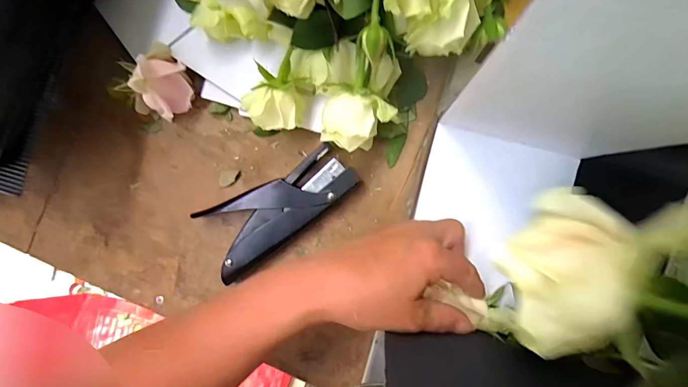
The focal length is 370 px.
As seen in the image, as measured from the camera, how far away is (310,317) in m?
0.216

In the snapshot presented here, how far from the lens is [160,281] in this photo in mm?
367

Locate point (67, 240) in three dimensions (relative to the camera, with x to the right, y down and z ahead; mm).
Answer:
(-270, 46, 370)

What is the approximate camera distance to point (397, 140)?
1.116ft

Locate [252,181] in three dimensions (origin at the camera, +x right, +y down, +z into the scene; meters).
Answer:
(-0.087, -0.011, 0.356)

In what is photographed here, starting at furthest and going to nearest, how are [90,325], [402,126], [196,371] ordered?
1. [90,325]
2. [402,126]
3. [196,371]

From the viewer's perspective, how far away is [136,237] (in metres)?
0.366

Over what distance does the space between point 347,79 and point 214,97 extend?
0.129 metres

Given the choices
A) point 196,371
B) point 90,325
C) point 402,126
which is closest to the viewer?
point 196,371

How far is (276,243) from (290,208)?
0.113 feet

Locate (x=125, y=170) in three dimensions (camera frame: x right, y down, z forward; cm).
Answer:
(-21.3, -2.2, 36.8)

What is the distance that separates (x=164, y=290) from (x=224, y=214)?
9.7cm

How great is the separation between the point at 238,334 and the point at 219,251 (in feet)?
0.514

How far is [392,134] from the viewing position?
337 millimetres

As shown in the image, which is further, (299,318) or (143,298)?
(143,298)

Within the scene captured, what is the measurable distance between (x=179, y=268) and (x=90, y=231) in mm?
94

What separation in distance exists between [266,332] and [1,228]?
33.8cm

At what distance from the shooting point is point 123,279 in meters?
0.366

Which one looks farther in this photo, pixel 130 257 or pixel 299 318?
pixel 130 257

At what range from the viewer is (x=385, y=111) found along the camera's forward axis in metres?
0.296

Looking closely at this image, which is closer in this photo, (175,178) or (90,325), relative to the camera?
(175,178)

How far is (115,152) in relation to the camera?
1.210 ft

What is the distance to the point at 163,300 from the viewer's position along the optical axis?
366 mm
